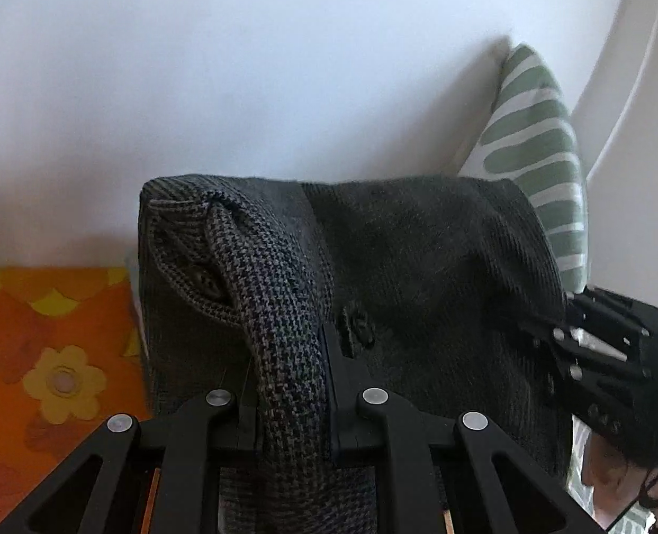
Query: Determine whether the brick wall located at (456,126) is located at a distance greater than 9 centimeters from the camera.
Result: not in the image
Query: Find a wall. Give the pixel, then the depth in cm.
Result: (250,31), 18.5 centimeters
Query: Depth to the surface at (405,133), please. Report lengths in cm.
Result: 35.2 centimeters
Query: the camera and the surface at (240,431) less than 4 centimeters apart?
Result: no
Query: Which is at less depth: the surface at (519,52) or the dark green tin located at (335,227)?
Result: not visible
